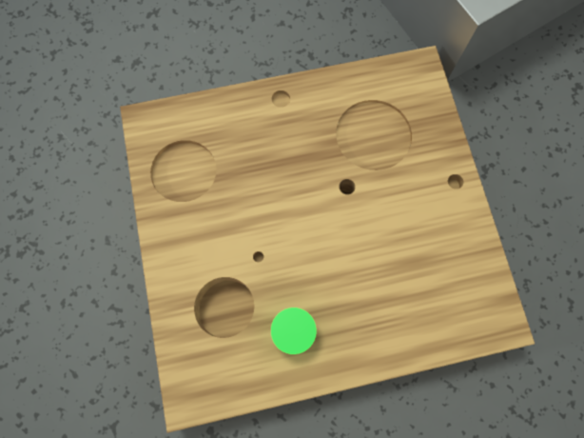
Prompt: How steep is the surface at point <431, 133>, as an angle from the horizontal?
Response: roughly 0 deg

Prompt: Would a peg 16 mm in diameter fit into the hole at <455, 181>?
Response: no

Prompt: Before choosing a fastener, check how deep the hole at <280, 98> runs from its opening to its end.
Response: roughly 4 mm

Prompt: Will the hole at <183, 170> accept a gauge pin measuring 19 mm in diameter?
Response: yes

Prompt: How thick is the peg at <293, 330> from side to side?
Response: roughly 22 mm

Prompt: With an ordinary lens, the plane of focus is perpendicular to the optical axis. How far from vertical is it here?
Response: roughly 76 deg

